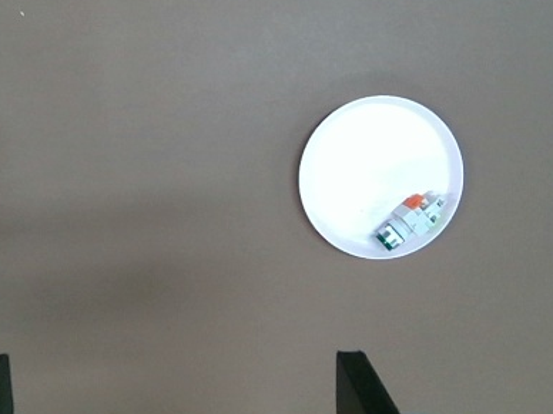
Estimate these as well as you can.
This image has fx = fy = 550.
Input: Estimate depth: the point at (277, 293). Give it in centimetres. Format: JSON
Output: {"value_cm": 65.9}
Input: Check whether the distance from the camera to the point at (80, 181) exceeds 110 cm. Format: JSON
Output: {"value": false}
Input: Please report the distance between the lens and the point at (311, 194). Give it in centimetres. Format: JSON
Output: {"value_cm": 63.5}
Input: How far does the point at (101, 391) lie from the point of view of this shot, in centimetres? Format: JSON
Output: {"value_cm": 65.7}
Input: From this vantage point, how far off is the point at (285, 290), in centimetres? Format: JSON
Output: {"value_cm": 66.0}
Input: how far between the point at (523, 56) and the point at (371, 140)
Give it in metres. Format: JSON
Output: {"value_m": 0.196}
